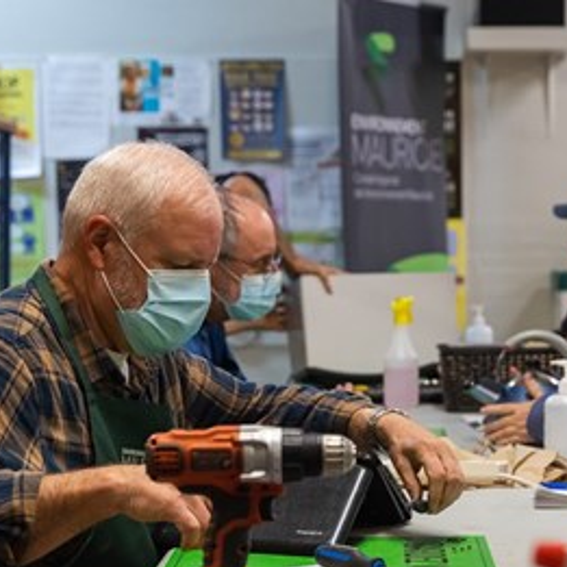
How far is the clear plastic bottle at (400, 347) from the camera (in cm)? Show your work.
Edge pixels: (401, 296), (400, 411)
True size ≈ 30.8 cm
Size in pixels = √((401 − 400)² + (411 − 296)²) = 115 px
Focal length ≈ 1530 px
Distance = focal length × true size / size in pixels = 1530 × 30.8 / 115 = 409.8 cm
